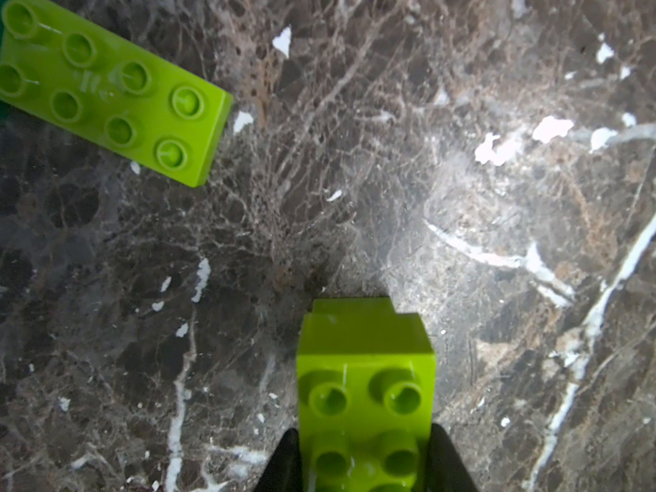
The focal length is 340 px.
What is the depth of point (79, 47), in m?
0.10
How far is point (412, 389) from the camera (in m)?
0.08
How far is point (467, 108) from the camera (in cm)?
12.3
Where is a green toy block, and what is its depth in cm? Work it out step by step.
Pixel: (68, 71)
Opposite edges: (83, 137), (128, 41)
Apparent span = √((128 − 83)² + (137 − 41)²) = 106 px
True span ≈ 3.1 cm
Depth = focal length × true span ÷ apparent span = 340 × 3.1 ÷ 106 = 9.9 cm
